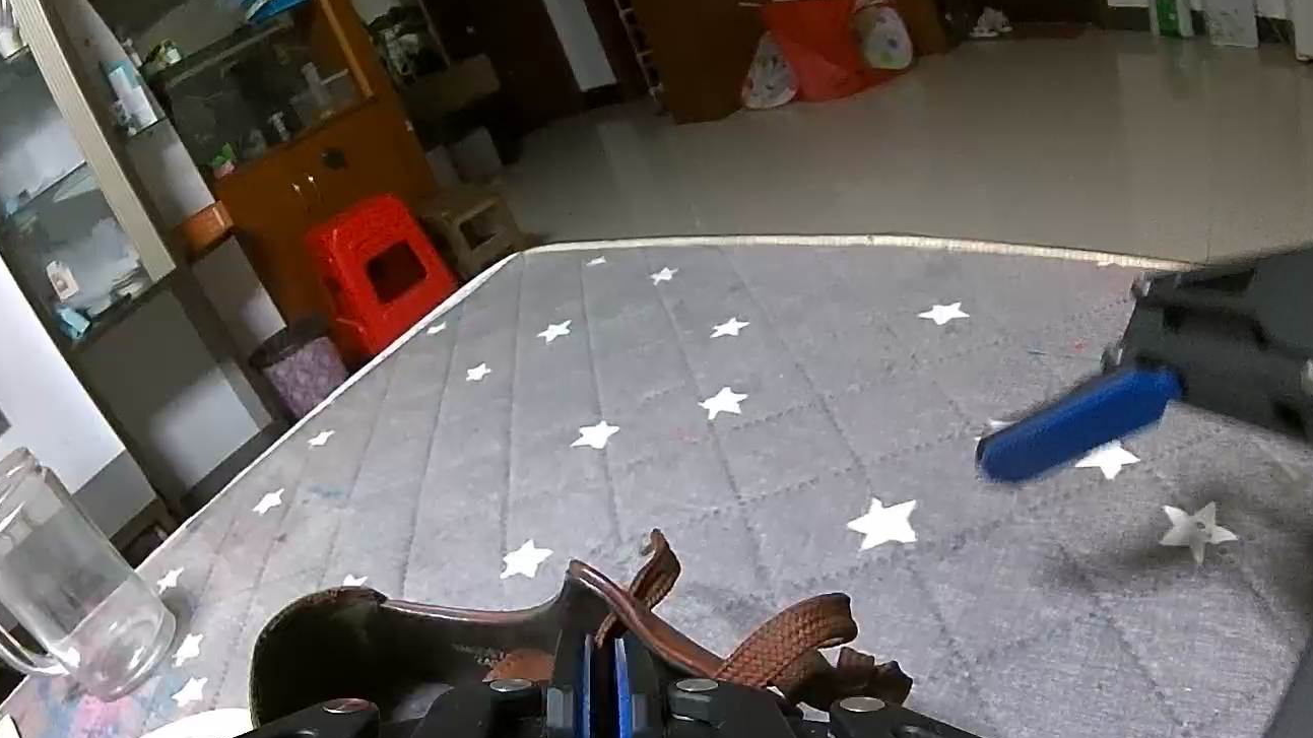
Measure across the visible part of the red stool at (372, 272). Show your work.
Actual span ≈ 35.4 cm
Opposite edges: (332, 299), (427, 237)
Apparent span = √((427 - 332)² + (299 - 237)²) = 113 px
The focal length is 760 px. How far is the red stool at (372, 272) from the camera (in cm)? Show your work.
Distance from the camera = focal length × actual span / apparent span = 760 × 35.4 / 113 = 238.1 cm
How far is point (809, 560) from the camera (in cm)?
28.3
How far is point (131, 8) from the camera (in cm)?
179.9
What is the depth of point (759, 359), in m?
0.407
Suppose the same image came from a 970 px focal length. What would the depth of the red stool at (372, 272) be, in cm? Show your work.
Distance from the camera = focal length × actual span / apparent span = 970 × 35.4 / 113 = 303.9 cm
